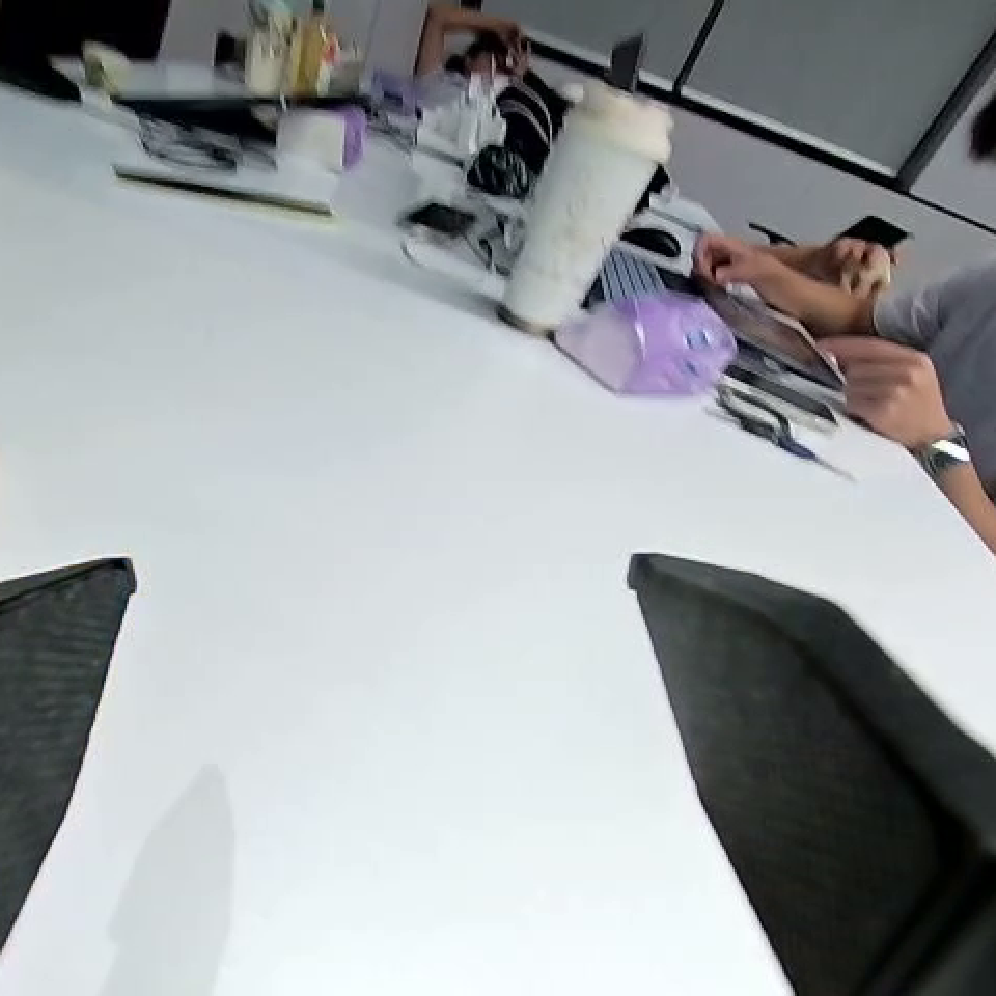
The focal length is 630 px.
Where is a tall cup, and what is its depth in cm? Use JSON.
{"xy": [584, 198], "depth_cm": 48.3}
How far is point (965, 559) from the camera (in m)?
0.485
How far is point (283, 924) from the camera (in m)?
0.169
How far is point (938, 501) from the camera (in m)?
0.569
